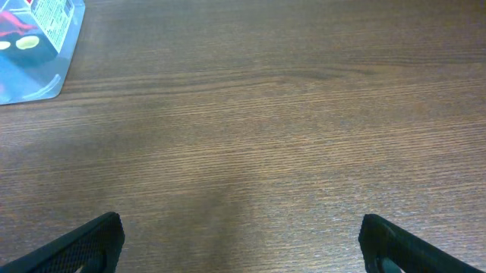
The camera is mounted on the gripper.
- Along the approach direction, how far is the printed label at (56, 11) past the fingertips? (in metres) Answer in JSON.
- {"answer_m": 0.207}
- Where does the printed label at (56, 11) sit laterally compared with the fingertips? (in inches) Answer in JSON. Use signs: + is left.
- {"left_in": 7.5}
